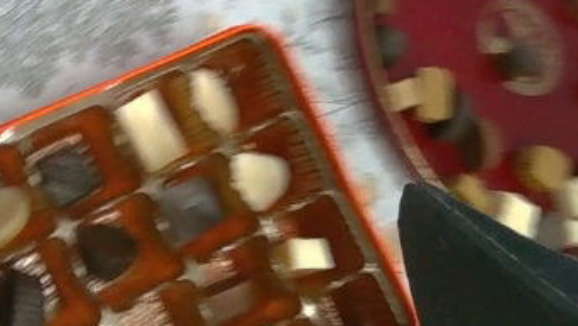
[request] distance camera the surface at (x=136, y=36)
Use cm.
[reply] 37.7 cm.
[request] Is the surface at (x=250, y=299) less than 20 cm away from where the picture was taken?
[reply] No.
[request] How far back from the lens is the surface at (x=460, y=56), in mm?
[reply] 488 mm.
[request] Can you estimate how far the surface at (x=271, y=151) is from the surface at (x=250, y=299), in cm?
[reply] 7.5 cm.
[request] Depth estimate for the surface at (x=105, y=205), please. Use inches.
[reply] 13.2 in.
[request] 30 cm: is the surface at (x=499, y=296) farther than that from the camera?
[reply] No.
